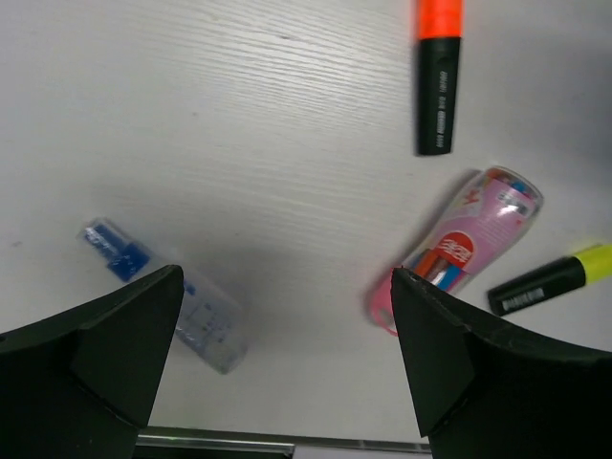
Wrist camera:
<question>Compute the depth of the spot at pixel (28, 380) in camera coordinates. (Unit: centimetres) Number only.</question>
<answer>6.7</answer>
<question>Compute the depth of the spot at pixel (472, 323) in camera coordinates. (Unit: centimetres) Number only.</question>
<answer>8.7</answer>
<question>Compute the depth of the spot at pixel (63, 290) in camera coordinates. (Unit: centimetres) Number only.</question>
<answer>25.4</answer>
